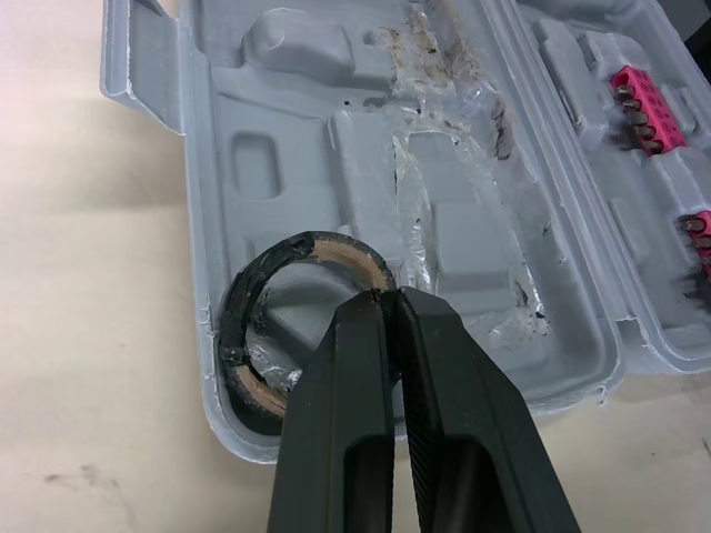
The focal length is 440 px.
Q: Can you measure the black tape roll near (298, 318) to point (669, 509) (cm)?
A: 13.6 centimetres
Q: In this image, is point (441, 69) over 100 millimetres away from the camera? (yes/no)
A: Yes
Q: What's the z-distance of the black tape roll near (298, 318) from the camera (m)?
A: 0.111 metres
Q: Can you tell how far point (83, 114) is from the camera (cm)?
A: 13.3 centimetres
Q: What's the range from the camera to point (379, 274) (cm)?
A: 10.7 centimetres
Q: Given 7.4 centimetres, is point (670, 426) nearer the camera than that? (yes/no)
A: No
